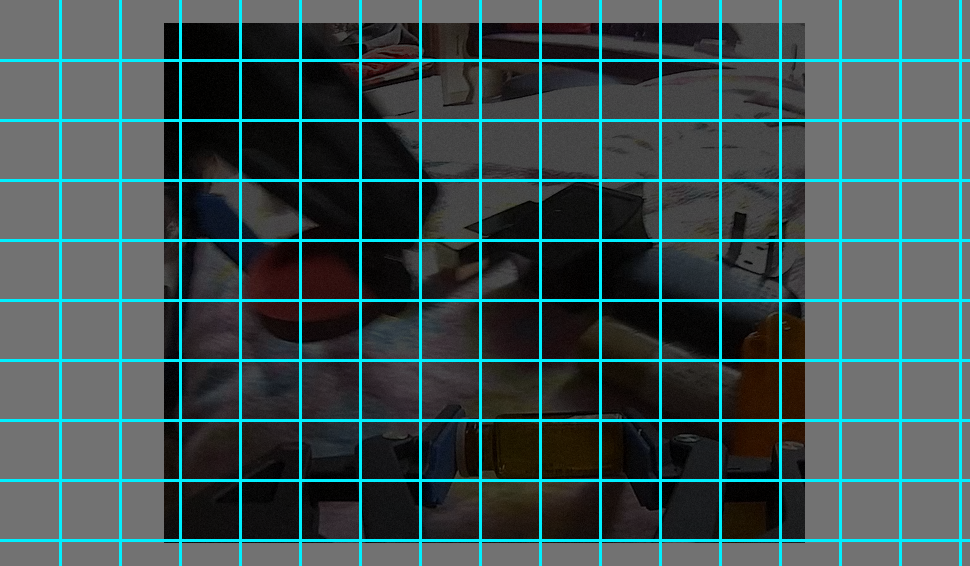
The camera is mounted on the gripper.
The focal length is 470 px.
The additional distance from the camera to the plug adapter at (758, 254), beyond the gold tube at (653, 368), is 4cm.
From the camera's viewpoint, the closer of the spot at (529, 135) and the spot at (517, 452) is the spot at (517, 452).
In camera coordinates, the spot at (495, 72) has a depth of 229cm.
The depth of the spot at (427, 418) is 18cm.
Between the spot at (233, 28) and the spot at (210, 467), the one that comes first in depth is the spot at (233, 28).
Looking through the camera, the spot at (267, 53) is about 8cm away.
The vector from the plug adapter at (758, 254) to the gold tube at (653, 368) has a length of 9cm.
